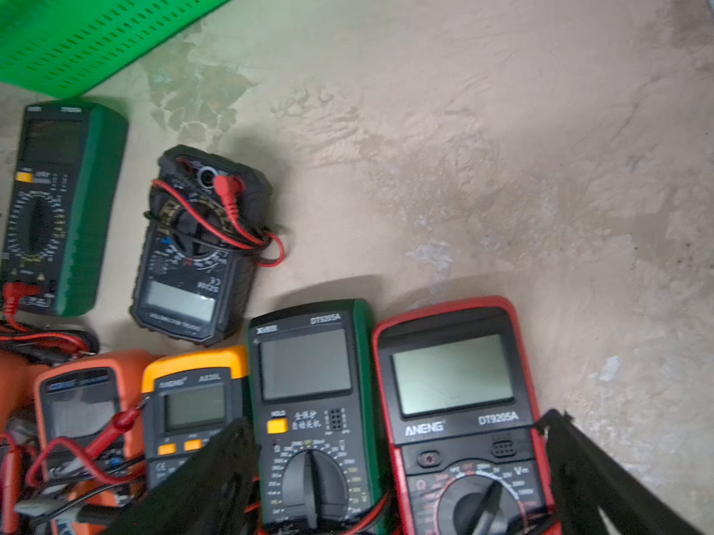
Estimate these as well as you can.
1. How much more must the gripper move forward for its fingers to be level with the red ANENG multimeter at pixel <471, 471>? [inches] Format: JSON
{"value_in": 1.5}
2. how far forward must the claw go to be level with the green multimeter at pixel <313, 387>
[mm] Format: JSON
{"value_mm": 73}
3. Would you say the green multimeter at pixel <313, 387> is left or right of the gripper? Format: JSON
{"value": "left"}
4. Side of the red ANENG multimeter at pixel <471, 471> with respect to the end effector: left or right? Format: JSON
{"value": "right"}
